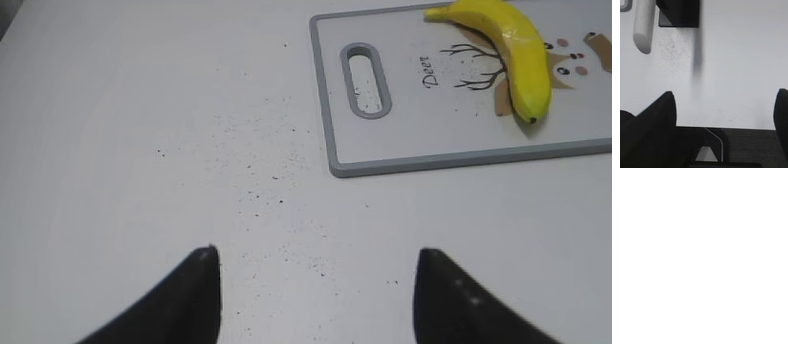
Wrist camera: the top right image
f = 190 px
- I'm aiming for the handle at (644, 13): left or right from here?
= left
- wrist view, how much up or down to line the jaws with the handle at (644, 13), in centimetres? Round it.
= up 3
